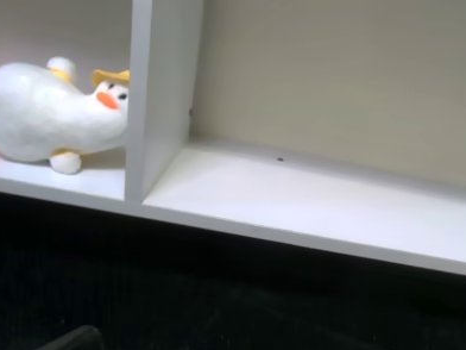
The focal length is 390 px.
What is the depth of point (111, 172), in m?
0.325
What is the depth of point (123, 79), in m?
0.308
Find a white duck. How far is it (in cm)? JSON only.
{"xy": [37, 113], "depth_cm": 28.8}
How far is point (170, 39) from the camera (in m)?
0.301
